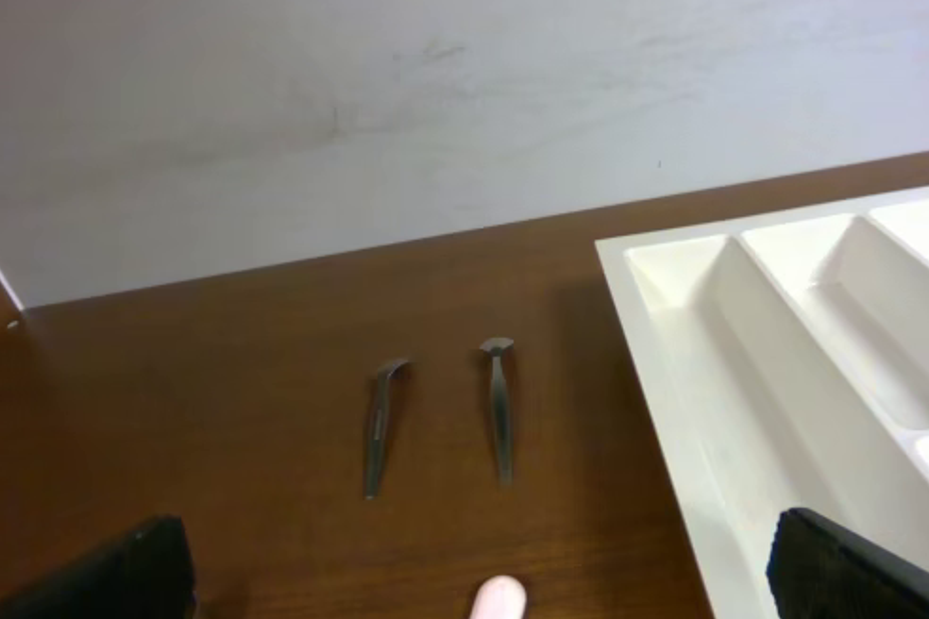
How far is the pink-handled utensil at 497,610 in front of your fingers, counting only the gripper's forward direction, in cm? A rough figure will do.
11 cm
lateral/vertical alignment correction for the pink-handled utensil at 497,610
I need it in cm. A rough figure will do.
right: 1 cm; down: 15 cm
Are my finger tips less than 20 cm off from the grey utensil at 493,346? True or false?
false
